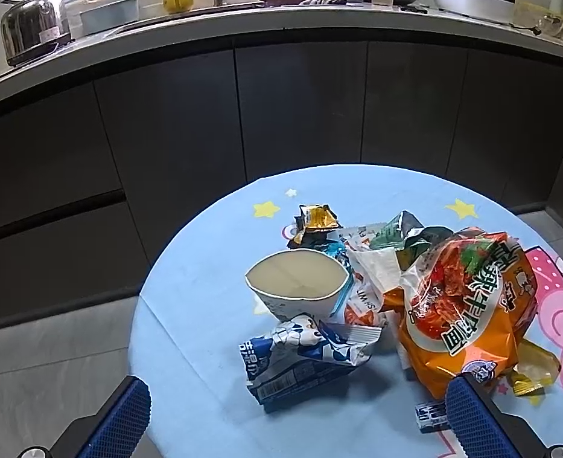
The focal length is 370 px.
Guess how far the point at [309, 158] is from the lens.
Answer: approximately 103.7 cm
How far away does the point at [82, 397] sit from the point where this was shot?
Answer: approximately 88.2 cm
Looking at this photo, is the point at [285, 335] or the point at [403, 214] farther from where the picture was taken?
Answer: the point at [403, 214]
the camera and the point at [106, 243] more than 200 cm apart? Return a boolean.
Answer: false
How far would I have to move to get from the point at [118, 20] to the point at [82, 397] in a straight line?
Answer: approximately 121.4 cm
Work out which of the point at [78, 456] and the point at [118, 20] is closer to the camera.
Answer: the point at [78, 456]
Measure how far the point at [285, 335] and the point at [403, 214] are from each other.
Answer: approximately 19.1 cm
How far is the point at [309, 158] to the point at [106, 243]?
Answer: approximately 64.3 cm
